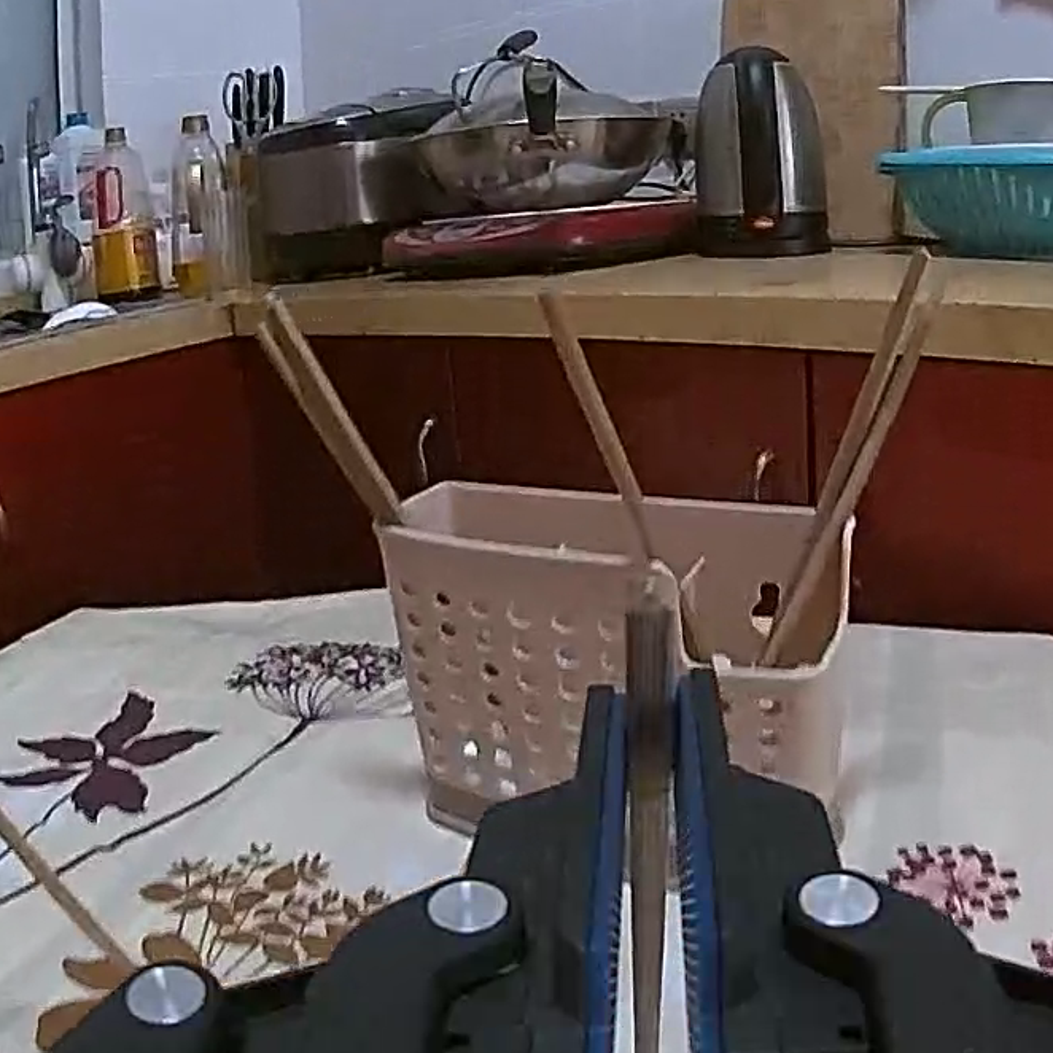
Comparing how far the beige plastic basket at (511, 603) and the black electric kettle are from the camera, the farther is the black electric kettle.
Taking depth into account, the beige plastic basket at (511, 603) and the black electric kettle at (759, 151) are 28.8 inches apart.
